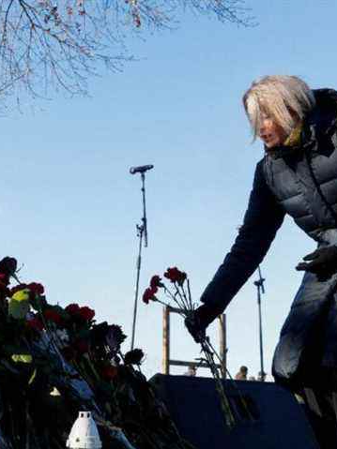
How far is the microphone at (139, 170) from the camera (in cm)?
1269.5
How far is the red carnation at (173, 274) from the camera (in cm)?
343.0
